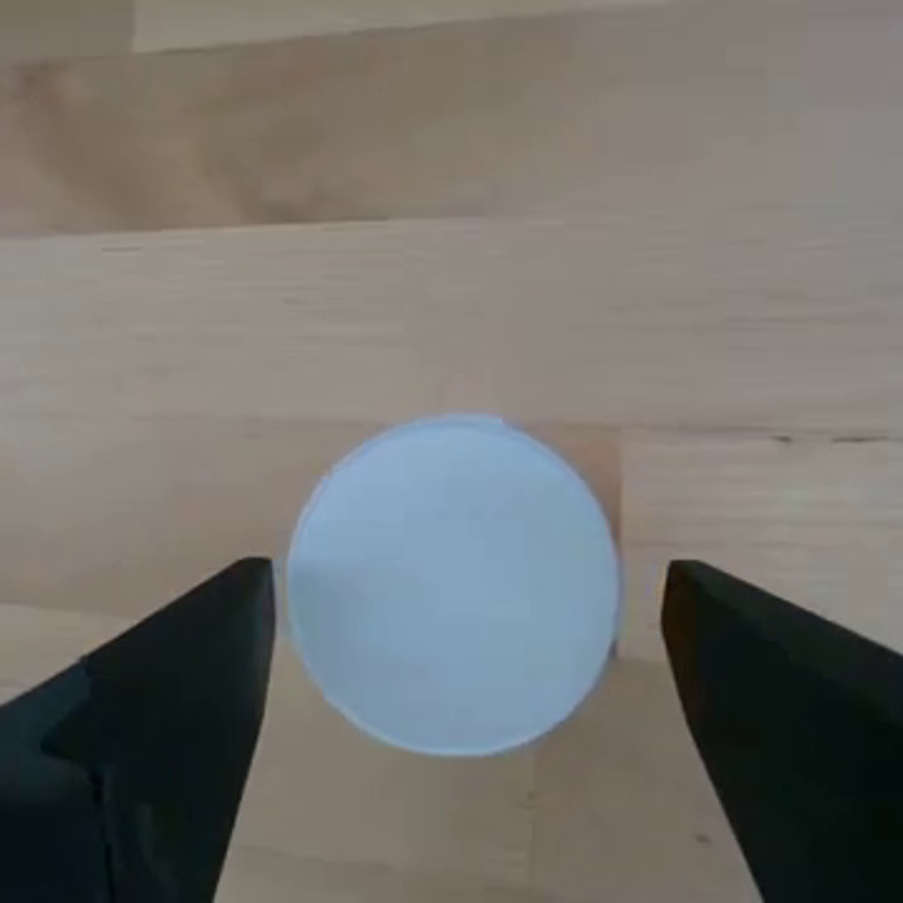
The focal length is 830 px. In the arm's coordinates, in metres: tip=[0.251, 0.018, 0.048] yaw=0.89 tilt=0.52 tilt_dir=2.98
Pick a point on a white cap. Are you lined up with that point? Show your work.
White cap: pixel (455, 583)
Spot straight below the gripper: (478, 583)
Gap right in the picture: about -0.003 m
Gap up in the picture: about 0.000 m
Picture right, in the arm's axes = (cos(yaw), sin(yaw)) = (cos(0.89), sin(0.89)) = (0.629, 0.777)
Picture up, in the arm's axes = (-sin(yaw), cos(yaw)) = (-0.777, 0.629)
Move = gap right * picture right + gap up * picture up = -0.003 * (0.629, 0.777) + 0.000 * (-0.777, 0.629) = (-0.002, -0.002) m
Target = tip + move = (0.251, 0.018) + (-0.002, -0.002) = (0.249, 0.016) m
Distance to move = sqrt((-0.002)^2 + (-0.002)^2) = 0.003 m
Lined up (within 0.02 m)? 0.003 < 0.02, so yes
